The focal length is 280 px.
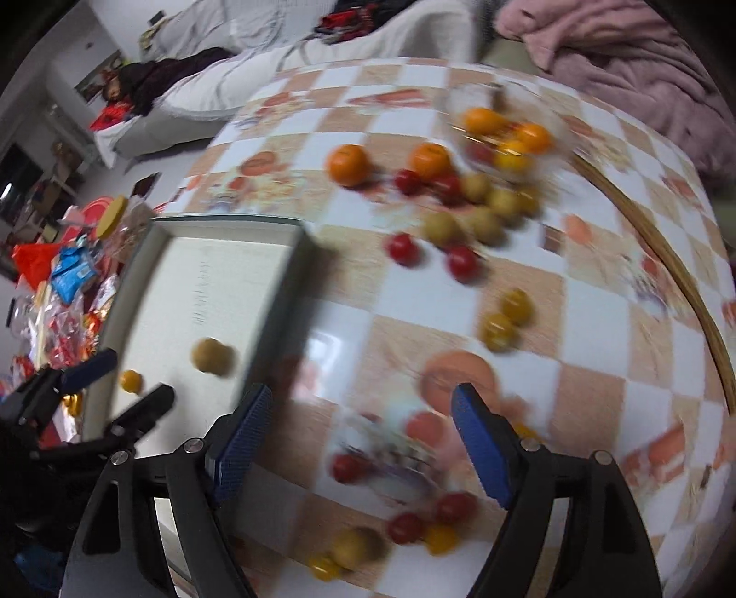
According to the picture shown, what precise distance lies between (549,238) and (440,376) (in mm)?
139

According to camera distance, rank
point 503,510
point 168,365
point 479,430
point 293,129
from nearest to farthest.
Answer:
1. point 479,430
2. point 503,510
3. point 168,365
4. point 293,129

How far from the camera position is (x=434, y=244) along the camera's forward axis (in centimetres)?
18.9

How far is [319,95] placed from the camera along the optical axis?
1.019 feet

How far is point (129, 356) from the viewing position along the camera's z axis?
0.222m

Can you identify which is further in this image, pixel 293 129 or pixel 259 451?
pixel 293 129

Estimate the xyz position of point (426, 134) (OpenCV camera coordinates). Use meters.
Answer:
(0.067, -0.182, 0.240)

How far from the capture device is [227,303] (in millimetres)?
213

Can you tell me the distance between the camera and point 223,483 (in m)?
0.064

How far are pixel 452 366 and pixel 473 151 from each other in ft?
0.534

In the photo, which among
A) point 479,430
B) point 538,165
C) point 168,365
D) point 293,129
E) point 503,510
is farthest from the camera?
point 293,129

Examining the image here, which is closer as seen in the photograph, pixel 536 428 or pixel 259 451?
pixel 536 428

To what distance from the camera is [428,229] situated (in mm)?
183

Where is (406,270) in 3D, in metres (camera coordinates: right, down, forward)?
(0.032, -0.031, 0.195)

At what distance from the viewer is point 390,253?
0.615 feet

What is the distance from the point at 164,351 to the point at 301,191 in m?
0.195

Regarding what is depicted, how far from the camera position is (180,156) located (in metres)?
1.418

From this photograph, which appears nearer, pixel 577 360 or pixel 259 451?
pixel 577 360

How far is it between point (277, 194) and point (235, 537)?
0.305 meters

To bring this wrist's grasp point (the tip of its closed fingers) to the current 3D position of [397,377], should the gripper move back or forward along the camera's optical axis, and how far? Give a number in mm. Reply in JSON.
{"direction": "forward", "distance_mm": 43}

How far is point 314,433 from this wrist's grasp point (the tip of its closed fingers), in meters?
0.066

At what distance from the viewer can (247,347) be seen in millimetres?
196

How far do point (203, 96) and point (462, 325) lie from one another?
4.508 feet

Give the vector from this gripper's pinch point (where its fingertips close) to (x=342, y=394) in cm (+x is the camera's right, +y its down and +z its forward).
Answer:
(-1.3, 1.5, 4.6)

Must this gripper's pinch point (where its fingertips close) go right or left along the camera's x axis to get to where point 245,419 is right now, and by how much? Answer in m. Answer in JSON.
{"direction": "left", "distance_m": 0.040}

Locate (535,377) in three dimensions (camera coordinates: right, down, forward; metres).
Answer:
(0.111, 0.040, 0.152)

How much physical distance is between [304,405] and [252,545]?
4.93 inches
